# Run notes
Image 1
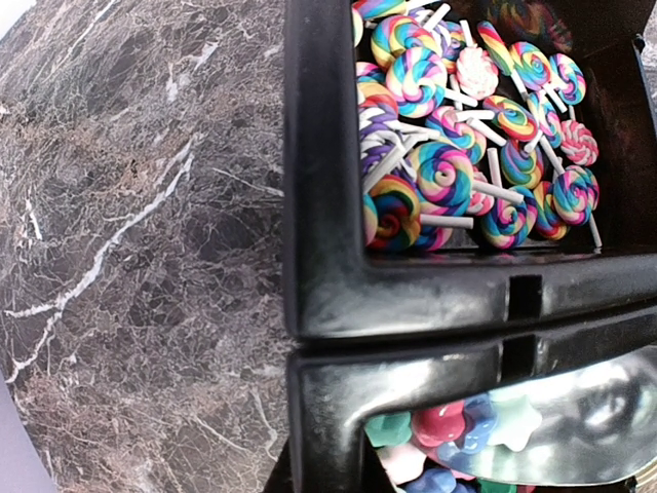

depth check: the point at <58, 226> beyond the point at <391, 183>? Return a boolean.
True
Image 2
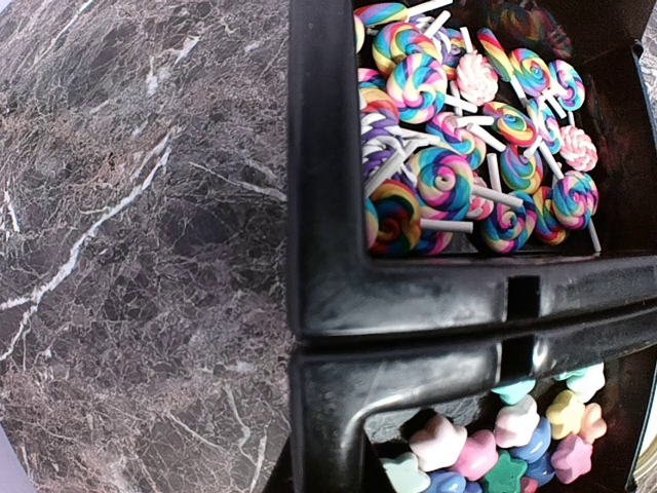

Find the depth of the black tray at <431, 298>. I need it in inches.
2.0 in.
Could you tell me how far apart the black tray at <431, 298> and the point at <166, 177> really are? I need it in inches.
6.5 in.
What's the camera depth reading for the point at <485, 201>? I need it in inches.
4.7 in.
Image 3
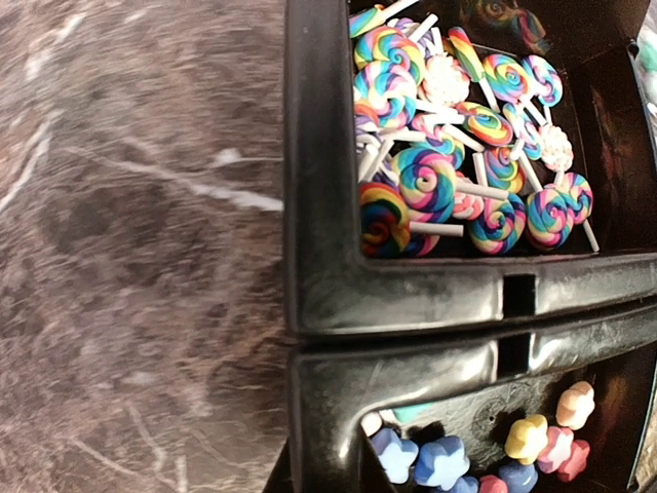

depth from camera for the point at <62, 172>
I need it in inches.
5.0 in.
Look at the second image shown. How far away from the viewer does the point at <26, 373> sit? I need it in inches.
7.5 in.
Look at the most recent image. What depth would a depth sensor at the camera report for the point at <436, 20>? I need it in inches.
4.8 in.
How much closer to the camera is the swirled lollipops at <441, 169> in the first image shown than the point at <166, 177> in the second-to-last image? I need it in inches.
2.5 in.
